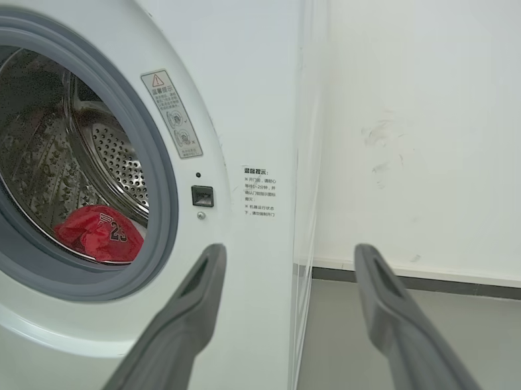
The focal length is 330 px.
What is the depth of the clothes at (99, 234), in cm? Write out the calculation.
Actual span ≈ 9.1 cm
Edges: (88, 256), (113, 209)
Apparent span = √((113 - 88)² + (256 - 209)²) = 53 px
Depth = focal length · actual span / apparent span = 330 · 9.1 / 53 = 56.7 cm
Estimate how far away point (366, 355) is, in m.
0.779
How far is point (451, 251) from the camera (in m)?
0.943
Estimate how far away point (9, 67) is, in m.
0.412
